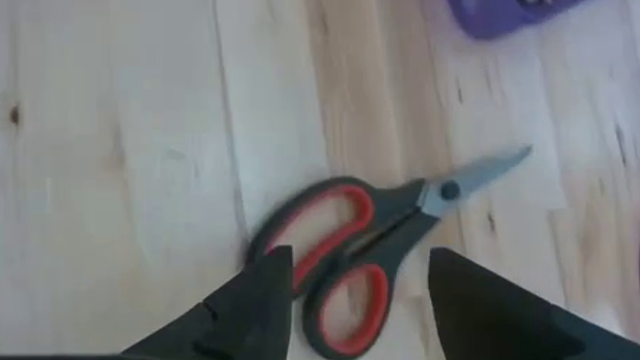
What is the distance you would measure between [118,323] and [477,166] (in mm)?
199

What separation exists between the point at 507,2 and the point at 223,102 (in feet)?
0.514

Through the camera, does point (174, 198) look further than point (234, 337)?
Yes

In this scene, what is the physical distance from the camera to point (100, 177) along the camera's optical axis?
0.164 metres

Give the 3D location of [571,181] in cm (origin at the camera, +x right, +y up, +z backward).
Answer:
(16.8, -0.1, -30.0)

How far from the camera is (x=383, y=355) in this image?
0.212 meters

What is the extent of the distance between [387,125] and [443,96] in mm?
45

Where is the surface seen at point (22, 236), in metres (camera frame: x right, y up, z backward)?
(-0.100, -0.019, -0.150)

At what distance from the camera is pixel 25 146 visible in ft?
0.507

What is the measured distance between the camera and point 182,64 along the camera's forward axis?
185 millimetres

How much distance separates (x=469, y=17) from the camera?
0.832ft

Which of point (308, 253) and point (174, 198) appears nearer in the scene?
point (174, 198)

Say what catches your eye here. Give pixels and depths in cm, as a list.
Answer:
- scissors (359, 246): 20.7 cm

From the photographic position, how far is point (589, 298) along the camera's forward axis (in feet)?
0.964

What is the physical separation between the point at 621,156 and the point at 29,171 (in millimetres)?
372

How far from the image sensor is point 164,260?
171 mm

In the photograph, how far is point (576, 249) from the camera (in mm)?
293

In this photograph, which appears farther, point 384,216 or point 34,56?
point 384,216
